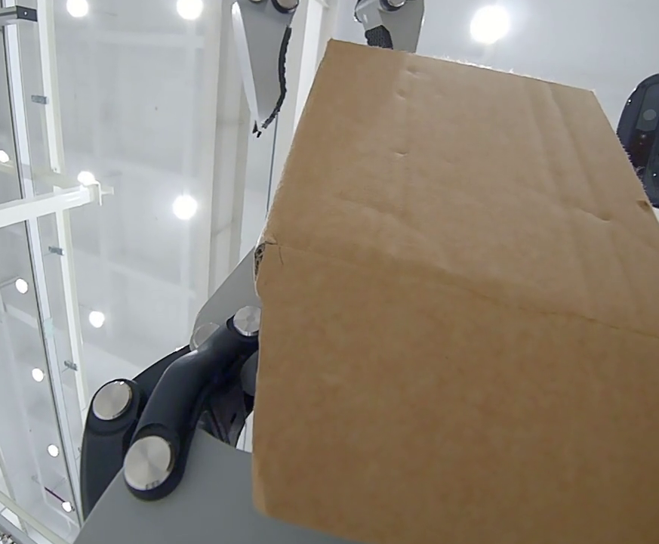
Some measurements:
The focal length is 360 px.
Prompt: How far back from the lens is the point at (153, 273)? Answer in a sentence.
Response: The point at (153, 273) appears at a camera distance of 4.00 m.

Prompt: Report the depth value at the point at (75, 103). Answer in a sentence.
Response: The estimated depth of the point at (75, 103) from the camera is 3.45 m.

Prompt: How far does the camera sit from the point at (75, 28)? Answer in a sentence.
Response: The z-distance from the camera to the point at (75, 28) is 3.11 m.

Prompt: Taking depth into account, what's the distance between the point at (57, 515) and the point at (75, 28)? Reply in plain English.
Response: Straight-line distance, the point at (57, 515) to the point at (75, 28): 7.34 m.

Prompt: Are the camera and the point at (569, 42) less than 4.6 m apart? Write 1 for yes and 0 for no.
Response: 1

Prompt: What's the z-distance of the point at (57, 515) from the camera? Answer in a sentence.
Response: From where the picture was taken, the point at (57, 515) is about 5.96 m away.

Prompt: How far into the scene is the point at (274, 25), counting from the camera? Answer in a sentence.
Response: The distance from the camera to the point at (274, 25) is 0.12 m.

